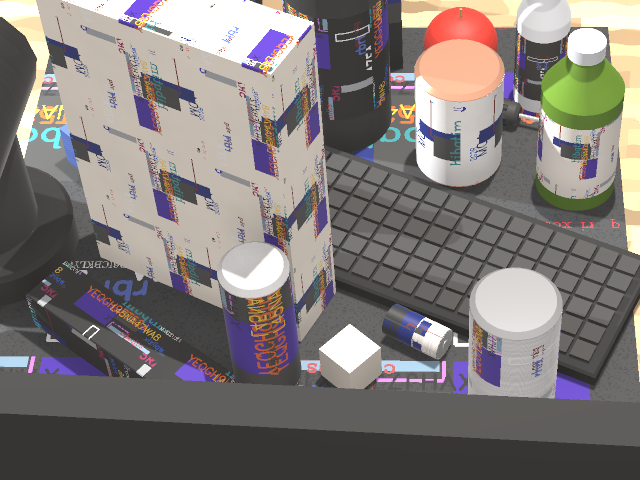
What's the depth of the can at (x=514, y=334) in this frame? Report lengths in centimeters. Roughly is fine.
112 centimetres
At what distance from the camera does the box at (x=114, y=331) appear? Report lengths in centimeters. Roughly is fine.
124 centimetres
what is distance between the spot at (x=188, y=227) and the box at (x=114, y=331)
Report lengths in centimeters. Roughly is fine.
10 centimetres
nearer the camera? the spot at (x=540, y=362) or the spot at (x=373, y=59)
The spot at (x=540, y=362)
